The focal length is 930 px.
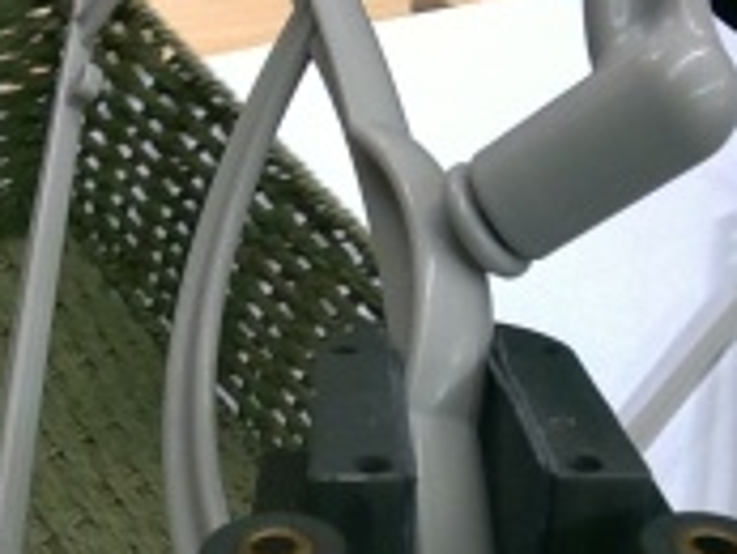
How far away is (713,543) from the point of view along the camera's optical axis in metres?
0.071

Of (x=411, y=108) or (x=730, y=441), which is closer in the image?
(x=730, y=441)

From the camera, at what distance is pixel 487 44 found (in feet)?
2.038

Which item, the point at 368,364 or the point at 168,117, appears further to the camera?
the point at 168,117

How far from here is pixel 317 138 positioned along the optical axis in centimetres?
49.3

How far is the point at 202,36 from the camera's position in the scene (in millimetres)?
550

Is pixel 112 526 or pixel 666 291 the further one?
pixel 666 291

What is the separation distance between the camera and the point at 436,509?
90 millimetres

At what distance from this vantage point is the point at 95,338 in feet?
1.114

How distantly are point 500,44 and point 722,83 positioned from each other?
558 mm

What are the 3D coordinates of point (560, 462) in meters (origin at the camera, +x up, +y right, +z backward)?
(-0.016, 0.016, -0.078)

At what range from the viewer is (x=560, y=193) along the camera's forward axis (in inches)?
3.74

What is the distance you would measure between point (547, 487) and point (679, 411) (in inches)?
15.58

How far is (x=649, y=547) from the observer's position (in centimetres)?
7.0

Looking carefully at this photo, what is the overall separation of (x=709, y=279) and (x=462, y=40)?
22.1 centimetres

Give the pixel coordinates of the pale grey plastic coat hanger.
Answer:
(428, 283)

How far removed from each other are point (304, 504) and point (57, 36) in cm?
29.7

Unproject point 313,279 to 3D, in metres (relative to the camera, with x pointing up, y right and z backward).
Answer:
(-0.001, -0.017, -0.280)
